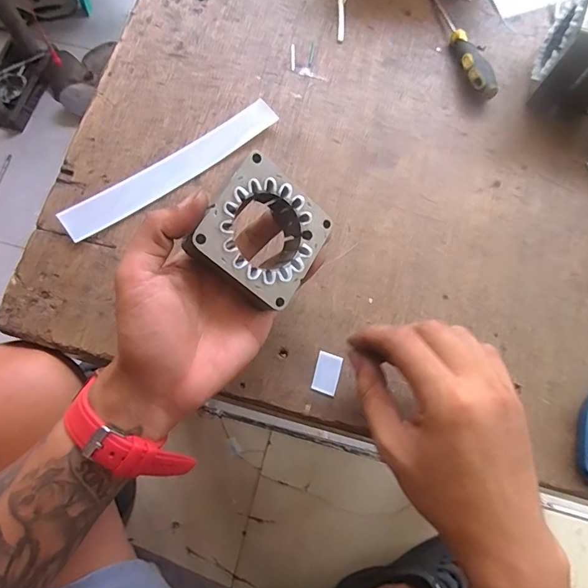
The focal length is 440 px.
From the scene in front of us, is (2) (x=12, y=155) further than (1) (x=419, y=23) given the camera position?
Yes

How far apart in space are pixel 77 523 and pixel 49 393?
9.6 centimetres

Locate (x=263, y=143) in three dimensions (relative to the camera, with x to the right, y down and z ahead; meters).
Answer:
(-0.029, -0.134, 0.390)

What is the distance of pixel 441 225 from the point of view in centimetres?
37.9

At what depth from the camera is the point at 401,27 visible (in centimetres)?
43.5

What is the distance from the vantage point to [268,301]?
0.27 m

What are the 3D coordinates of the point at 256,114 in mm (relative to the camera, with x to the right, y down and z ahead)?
(-36, -161, 394)

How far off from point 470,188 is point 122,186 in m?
0.30

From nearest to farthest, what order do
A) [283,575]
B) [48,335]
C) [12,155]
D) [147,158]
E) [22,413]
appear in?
[22,413] → [48,335] → [147,158] → [283,575] → [12,155]

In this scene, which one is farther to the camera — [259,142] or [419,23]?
[419,23]

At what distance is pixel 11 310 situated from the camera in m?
0.34

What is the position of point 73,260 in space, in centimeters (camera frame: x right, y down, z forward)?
(-18.5, -2.8, 35.2)

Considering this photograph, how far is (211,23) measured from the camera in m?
0.42

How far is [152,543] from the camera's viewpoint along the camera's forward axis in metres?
0.72

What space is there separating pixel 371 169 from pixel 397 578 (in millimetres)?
608

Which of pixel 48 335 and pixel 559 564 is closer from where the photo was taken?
pixel 559 564

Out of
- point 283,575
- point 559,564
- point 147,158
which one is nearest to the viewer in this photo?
point 559,564

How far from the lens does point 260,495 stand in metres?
0.76

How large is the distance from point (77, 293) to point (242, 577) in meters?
0.61

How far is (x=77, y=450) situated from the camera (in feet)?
0.82

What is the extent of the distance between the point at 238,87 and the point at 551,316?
33.0 centimetres

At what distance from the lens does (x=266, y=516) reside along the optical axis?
0.75 meters

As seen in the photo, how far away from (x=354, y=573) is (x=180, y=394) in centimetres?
63.1
